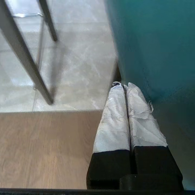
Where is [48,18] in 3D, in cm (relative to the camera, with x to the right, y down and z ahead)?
(-24.4, -39.7, 90.3)

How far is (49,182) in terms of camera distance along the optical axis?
2.223ft

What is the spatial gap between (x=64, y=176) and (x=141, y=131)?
68.4cm

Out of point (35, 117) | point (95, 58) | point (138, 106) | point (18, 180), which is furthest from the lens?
point (95, 58)

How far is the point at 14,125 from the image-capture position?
78.8 cm

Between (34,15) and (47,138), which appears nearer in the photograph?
(47,138)

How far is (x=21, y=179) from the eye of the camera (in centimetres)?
68.1

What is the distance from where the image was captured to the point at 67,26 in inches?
43.74

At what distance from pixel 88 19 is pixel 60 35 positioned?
0.733ft

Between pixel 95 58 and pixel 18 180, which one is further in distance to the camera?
pixel 95 58

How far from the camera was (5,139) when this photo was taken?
29.85 inches

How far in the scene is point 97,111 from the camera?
2.684 ft

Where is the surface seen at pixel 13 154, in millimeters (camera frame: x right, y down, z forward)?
(-338, 232, 728)

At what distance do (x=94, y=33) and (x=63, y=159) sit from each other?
74.9cm

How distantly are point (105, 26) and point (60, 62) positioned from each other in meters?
0.39

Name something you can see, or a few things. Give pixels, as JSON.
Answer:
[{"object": "teal stool", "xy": [192, 67]}]

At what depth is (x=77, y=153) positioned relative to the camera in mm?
727

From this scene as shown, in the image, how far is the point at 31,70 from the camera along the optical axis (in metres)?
0.62
